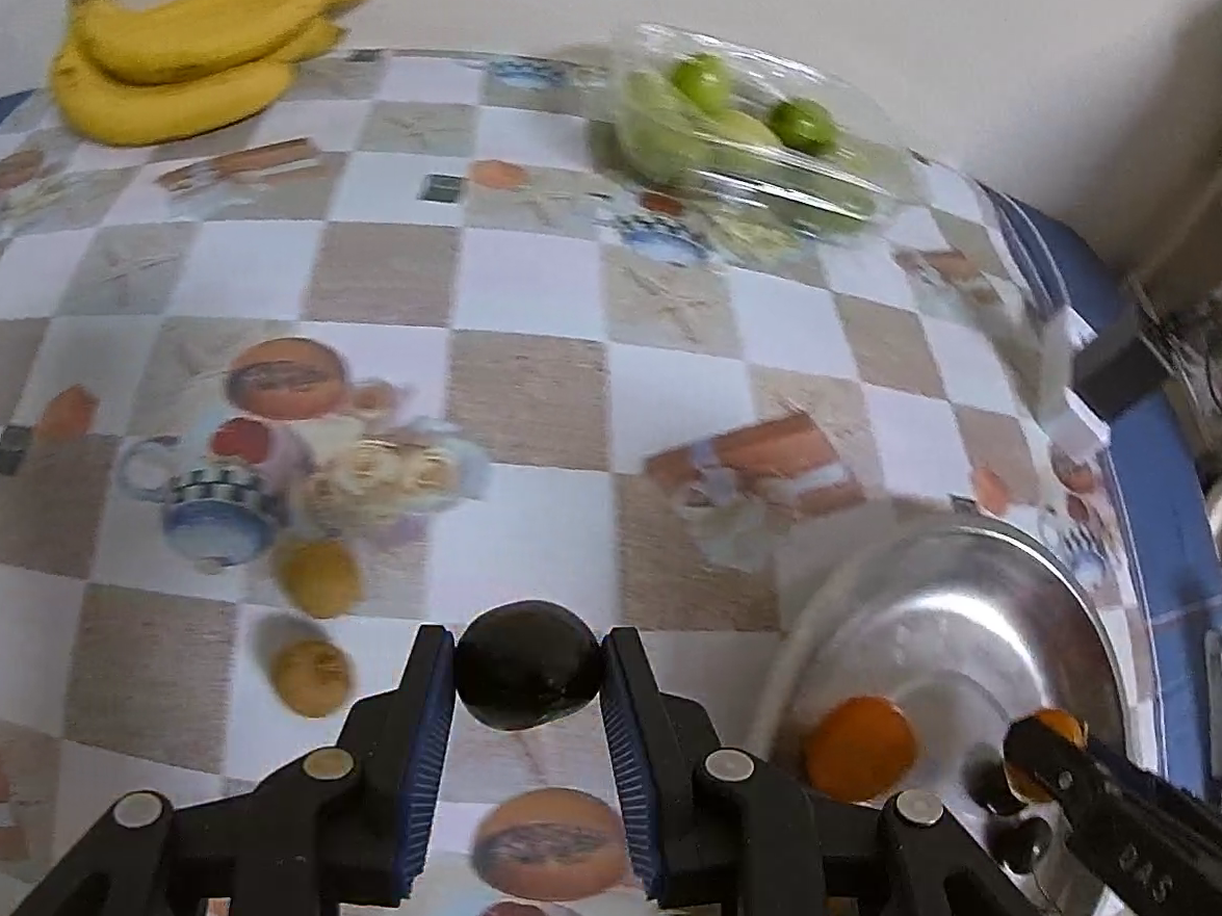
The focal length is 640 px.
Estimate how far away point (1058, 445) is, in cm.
29.5
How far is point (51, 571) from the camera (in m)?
0.20
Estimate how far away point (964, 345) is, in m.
0.31
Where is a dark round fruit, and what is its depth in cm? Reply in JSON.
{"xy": [528, 664], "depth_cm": 10.4}
